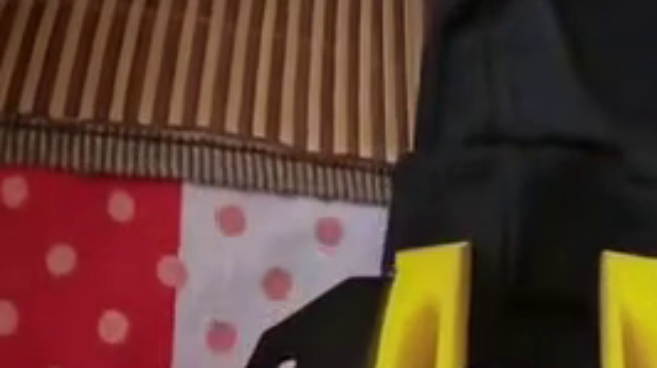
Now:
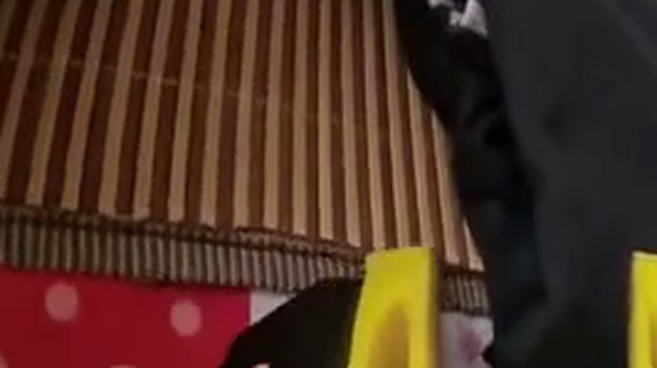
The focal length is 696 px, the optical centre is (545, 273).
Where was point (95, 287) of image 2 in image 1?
[48, 179]
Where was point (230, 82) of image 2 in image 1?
[180, 4]
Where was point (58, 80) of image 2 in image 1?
[27, 11]
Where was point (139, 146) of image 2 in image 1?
[92, 60]
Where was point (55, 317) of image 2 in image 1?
[8, 204]
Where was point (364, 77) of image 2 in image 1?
out of view
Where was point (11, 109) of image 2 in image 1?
out of view
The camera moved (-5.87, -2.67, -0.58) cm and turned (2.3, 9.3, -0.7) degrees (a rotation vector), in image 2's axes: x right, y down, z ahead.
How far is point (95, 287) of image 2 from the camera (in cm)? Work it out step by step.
Same point in image 1: (48, 179)
Lens distortion: too large to triangulate
Depth ≈ 15.1 cm
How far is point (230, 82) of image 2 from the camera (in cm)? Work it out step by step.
Same point in image 1: (180, 4)
Lens distortion: too large to triangulate
Depth ≈ 19.1 cm
